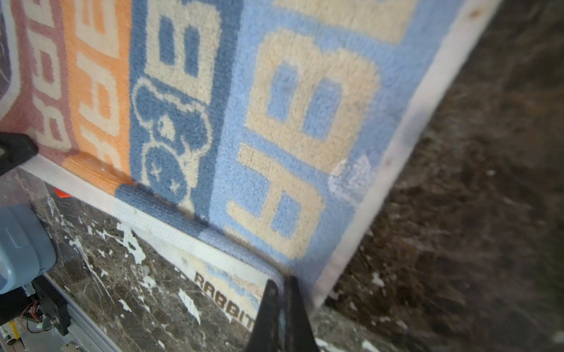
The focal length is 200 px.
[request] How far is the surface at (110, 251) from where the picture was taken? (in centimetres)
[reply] 18.6 cm
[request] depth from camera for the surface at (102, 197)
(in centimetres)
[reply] 12.1 cm
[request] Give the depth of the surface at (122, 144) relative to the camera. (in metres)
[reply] 0.114 m
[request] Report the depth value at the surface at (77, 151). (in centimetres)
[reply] 13.4 cm
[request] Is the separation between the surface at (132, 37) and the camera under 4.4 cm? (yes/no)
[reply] No
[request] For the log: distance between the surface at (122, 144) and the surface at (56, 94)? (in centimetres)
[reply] 6.4 cm
